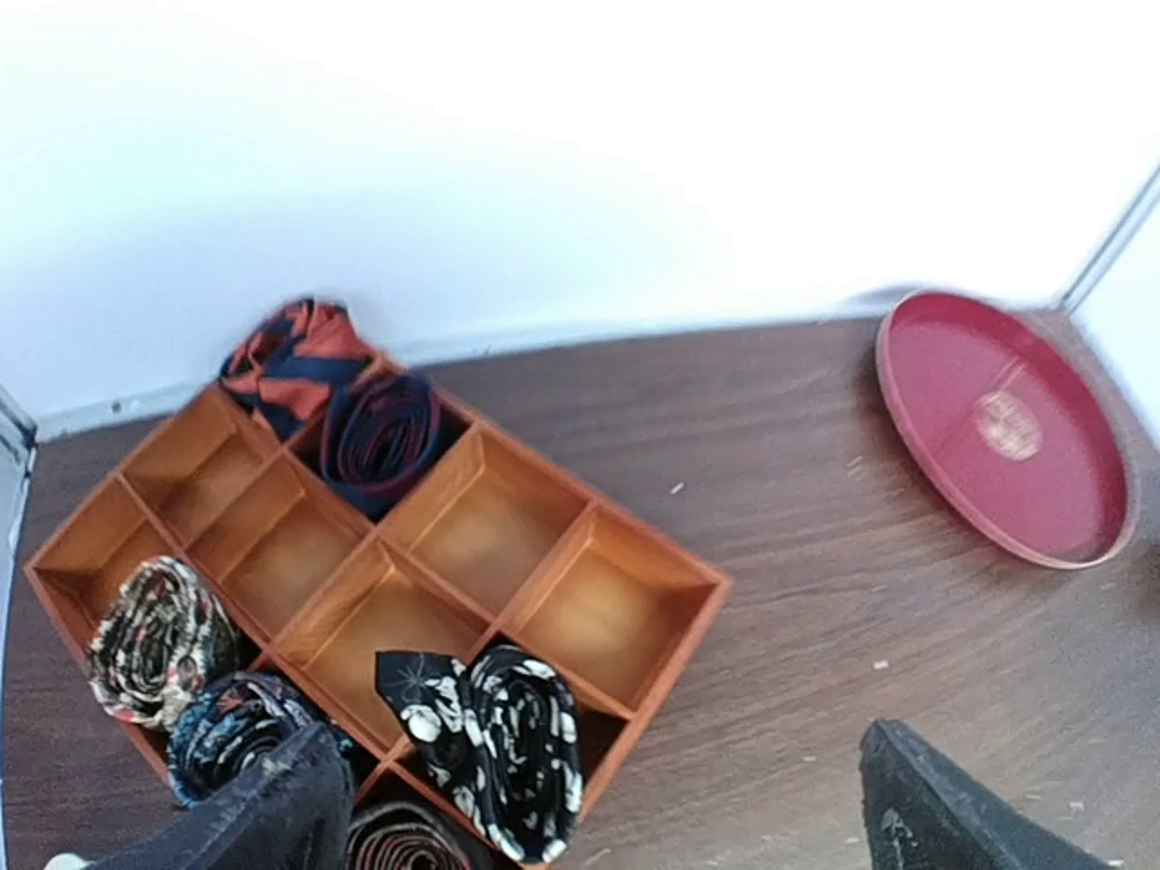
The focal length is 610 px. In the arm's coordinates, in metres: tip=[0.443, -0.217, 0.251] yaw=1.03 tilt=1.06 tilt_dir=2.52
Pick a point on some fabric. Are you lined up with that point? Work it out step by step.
Fabric: pixel (490, 725)
Where the gripper would land if it went straight down: (555, 803)
Offset right in the image ≈ -0.030 m
Offset up in the image ≈ 0.032 m
Image right, in the arm's axes = (cos(yaw), sin(yaw)) = (cos(1.03), sin(1.03)) = (0.515, 0.857)
Image up, in the arm's axes = (-sin(yaw), cos(yaw)) = (-0.857, 0.515)
Move = offset right * image right + offset up * image up = -0.030 * (0.515, 0.857) + 0.032 * (-0.857, 0.515) = (-0.043, -0.009) m
Goal = tip + move = (0.443, -0.217) + (-0.043, -0.009) = (0.400, -0.226) m
Length of the move = sqrt((-0.043)^2 + (-0.009)^2) = 0.044 m
Lined up (within 0.02 m)? 0.044 >= 0.02, so no
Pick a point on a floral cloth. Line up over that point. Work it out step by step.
Floral cloth: pixel (251, 707)
Where the gripper would land if it went straight down: (555, 803)
Offset right in the image ≈ -0.144 m
Offset up in the image ≈ 0.028 m
Image right, in the arm's axes = (cos(yaw), sin(yaw)) = (cos(1.03), sin(1.03)) = (0.515, 0.857)
Image up, in the arm's axes = (-sin(yaw), cos(yaw)) = (-0.857, 0.515)
Move = offset right * image right + offset up * image up = -0.144 * (0.515, 0.857) + 0.028 * (-0.857, 0.515) = (-0.098, -0.109) m
Goal = tip + move = (0.443, -0.217) + (-0.098, -0.109) = (0.345, -0.326) m
Length of the move = sqrt((-0.098)^2 + (-0.109)^2) = 0.147 m
Already lined up (within 0.02 m)? 0.147 >= 0.02, so no
